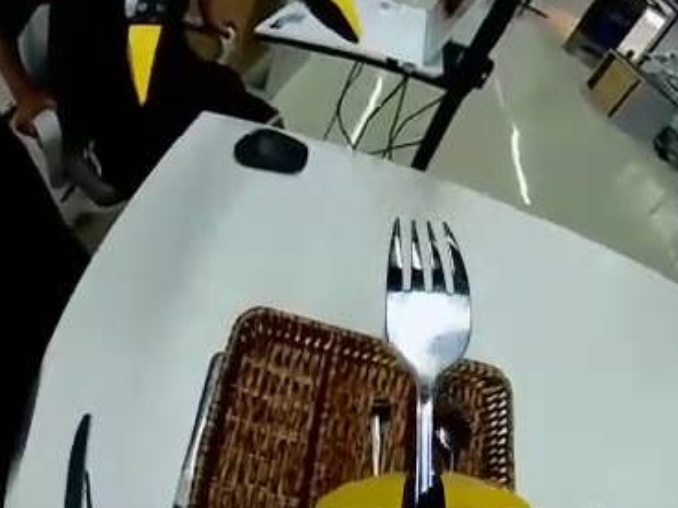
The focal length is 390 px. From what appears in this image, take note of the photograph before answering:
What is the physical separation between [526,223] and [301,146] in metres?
0.364

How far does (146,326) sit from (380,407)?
237mm

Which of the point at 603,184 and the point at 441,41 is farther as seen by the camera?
the point at 603,184

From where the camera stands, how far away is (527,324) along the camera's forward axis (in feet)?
1.440

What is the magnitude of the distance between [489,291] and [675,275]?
2.911 meters

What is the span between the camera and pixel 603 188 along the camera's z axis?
8.503 feet

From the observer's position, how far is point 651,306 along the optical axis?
0.532 meters

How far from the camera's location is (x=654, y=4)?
3529 millimetres

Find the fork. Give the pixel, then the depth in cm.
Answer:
(430, 291), 13.1 cm

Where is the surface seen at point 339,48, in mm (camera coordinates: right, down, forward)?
(-11, -281, 481)

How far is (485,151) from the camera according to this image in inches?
93.74

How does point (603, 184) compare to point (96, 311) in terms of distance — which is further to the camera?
point (603, 184)

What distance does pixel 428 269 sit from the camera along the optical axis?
0.136m

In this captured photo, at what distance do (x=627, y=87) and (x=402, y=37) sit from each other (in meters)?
4.706

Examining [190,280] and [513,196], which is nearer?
[190,280]

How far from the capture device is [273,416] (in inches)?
12.22

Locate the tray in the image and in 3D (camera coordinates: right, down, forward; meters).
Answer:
[277,426], at (-0.057, 0.143, 0.306)

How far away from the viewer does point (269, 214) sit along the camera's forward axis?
0.460m

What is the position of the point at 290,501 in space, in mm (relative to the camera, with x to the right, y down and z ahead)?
(-49, 195, 265)
